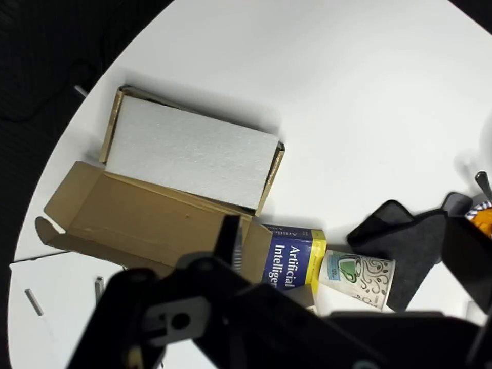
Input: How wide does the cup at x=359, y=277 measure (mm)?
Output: 70 mm
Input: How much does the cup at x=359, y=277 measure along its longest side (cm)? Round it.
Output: 12 cm
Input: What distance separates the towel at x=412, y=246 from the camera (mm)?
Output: 653 mm
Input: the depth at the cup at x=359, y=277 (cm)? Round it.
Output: 61 cm
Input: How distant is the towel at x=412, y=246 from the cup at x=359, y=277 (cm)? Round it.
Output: 12 cm
